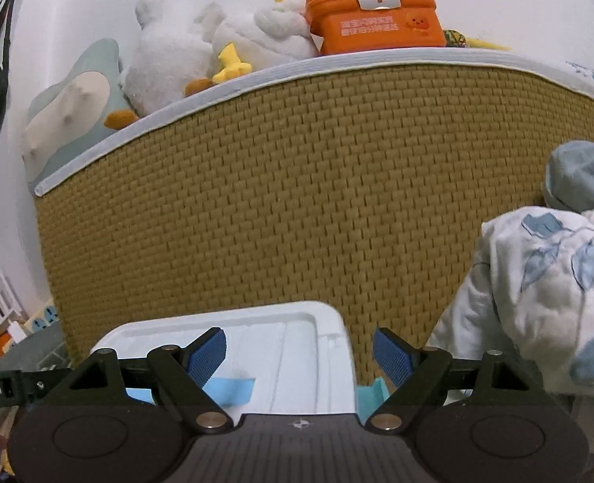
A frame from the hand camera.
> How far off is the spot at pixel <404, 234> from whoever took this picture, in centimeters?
32.2 centimeters
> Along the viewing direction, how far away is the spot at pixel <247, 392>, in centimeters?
17.0 centimeters
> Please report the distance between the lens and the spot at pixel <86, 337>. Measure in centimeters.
40.2 centimeters
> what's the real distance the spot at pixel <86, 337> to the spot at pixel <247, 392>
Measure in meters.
0.415 meters
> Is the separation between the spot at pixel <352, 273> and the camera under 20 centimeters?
No
